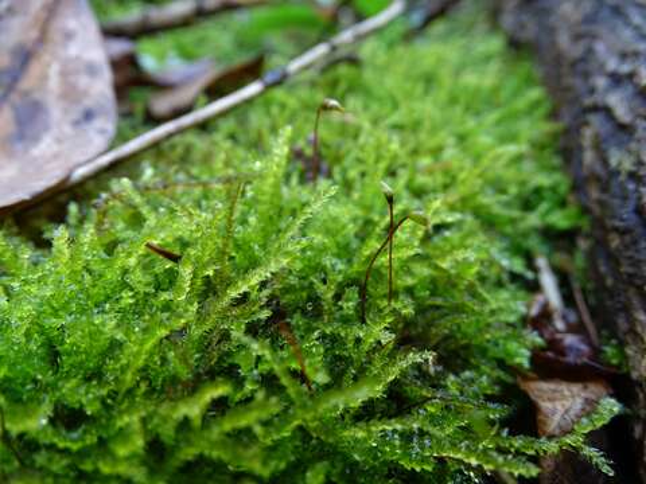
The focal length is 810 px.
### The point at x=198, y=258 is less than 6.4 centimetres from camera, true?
No

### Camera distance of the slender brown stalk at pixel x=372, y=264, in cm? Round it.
12 centimetres from the camera.

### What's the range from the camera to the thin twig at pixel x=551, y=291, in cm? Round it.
14 centimetres or so.

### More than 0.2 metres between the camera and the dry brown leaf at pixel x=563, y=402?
No

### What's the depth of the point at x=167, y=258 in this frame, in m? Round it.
Roughly 0.12 metres from the viewpoint.

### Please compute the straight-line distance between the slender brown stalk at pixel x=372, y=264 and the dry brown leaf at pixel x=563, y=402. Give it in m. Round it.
I get 0.04 metres.

